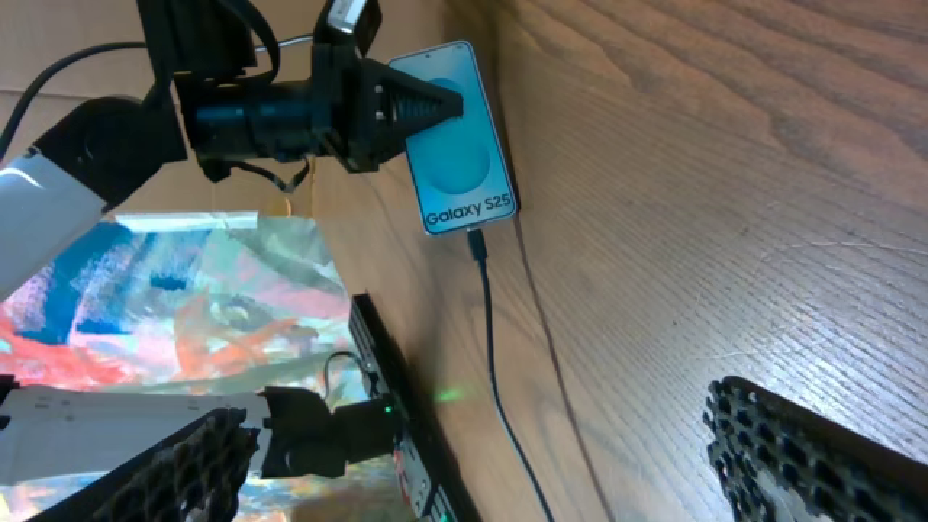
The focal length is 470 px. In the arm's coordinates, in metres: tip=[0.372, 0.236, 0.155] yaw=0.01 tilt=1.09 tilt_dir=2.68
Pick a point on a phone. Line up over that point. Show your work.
Phone: at (458, 168)
Going straight down, the gripper lands at: (830, 349)
Offset right in the image: about -0.220 m
Offset up in the image: about 0.098 m
Image right, in the arm's axes = (cos(yaw), sin(yaw)) = (cos(0.01), sin(0.01)) = (1.000, 0.010)
Image up, in the arm's axes = (-sin(yaw), cos(yaw)) = (-0.010, 1.000)
Move = offset right * image right + offset up * image up = -0.220 * (1.000, 0.010) + 0.098 * (-0.010, 1.000) = (-0.221, 0.096) m
Goal = tip + move = (0.372, 0.236) + (-0.221, 0.096) = (0.151, 0.332) m
Length of the move = sqrt((-0.221)^2 + 0.096^2) = 0.241 m
Already lined up (within 0.02 m)? 0.241 >= 0.02, so no
